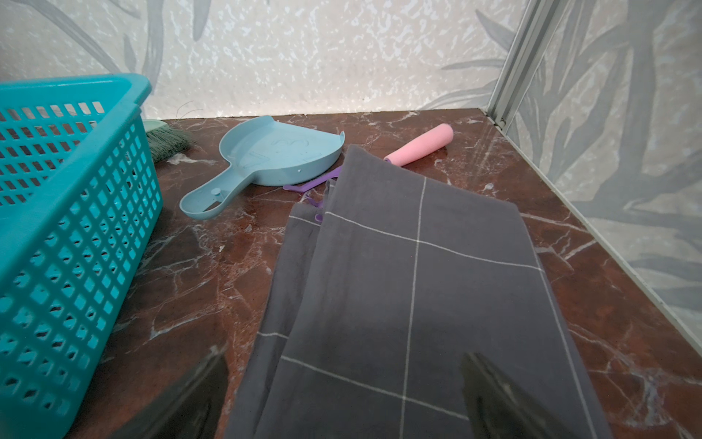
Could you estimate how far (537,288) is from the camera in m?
0.173

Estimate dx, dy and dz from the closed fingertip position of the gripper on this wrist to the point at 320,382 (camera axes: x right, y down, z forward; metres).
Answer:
(-0.015, 0.037, 0.048)

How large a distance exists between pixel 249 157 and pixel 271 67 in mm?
171

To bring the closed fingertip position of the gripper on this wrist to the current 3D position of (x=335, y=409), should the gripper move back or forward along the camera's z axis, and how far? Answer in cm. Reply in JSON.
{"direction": "forward", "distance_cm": 4.0}

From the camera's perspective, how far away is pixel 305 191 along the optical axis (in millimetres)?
269

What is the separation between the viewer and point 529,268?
0.184m

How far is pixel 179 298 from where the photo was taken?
0.633 ft

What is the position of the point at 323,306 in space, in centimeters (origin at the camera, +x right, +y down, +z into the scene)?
(-1.4, 5.3, 16.6)

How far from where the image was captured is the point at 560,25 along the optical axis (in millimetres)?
313

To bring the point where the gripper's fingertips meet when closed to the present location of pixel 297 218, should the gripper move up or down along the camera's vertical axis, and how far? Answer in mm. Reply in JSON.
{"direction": "up", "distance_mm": 52}

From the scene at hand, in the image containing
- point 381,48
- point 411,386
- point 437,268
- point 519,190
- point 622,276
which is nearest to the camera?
point 411,386

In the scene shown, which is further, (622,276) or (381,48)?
(381,48)

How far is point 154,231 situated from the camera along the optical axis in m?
0.236

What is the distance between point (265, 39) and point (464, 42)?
0.995 feet

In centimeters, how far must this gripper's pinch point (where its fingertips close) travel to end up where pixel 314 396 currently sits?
6.3

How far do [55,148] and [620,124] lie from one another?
1.843ft

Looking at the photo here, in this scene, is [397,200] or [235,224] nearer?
[397,200]

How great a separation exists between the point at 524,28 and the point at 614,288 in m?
0.341

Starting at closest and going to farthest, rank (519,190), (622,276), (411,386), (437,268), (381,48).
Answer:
(411,386)
(437,268)
(622,276)
(519,190)
(381,48)

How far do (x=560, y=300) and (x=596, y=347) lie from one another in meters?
0.033

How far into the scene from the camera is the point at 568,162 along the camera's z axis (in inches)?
12.33

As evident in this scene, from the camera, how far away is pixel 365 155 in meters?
0.232

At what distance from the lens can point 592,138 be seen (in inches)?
11.15

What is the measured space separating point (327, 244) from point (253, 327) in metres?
0.077

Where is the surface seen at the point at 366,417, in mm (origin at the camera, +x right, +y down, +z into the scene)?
(12, 100, 134)

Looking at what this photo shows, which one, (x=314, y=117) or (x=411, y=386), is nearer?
(x=411, y=386)

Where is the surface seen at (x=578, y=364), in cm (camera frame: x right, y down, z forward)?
(13.5, 7.7, 14.1)
